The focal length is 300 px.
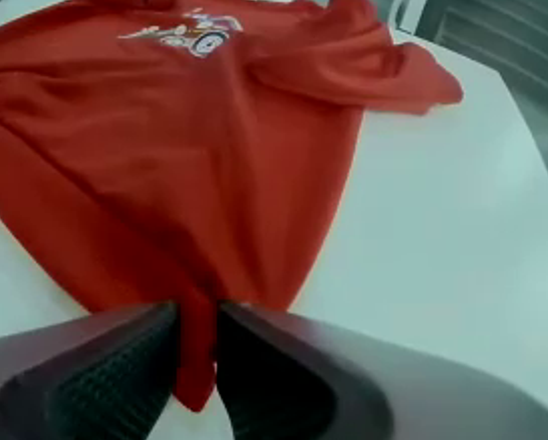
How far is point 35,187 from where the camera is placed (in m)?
0.131

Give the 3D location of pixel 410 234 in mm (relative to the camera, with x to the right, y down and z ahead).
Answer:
(83, 10, 187)

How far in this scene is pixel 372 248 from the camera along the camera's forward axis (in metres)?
0.174

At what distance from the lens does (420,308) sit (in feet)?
0.519

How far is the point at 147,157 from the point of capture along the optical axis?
15.2cm

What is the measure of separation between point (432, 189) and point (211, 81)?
0.180 m

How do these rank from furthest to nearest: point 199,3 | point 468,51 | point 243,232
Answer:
point 468,51 > point 199,3 > point 243,232

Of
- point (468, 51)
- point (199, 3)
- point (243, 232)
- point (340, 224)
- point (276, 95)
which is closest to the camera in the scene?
point (243, 232)

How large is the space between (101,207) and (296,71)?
6.49 inches

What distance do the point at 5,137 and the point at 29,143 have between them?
0.019 metres

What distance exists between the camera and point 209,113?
0.600ft

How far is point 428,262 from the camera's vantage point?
177 mm

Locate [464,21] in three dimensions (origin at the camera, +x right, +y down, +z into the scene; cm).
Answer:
(152.4, -137.7, 188.8)

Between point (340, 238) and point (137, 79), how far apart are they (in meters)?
0.180

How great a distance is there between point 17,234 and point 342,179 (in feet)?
0.601

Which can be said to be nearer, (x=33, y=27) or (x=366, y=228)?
(x=366, y=228)

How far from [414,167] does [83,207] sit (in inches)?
8.88

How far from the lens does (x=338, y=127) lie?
207 millimetres

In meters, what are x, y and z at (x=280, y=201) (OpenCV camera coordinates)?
(0.003, -0.009, 0.161)

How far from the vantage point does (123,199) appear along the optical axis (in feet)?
0.450

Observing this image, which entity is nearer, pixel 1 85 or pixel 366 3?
pixel 1 85

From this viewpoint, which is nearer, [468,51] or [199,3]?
[199,3]

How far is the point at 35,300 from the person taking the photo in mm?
111
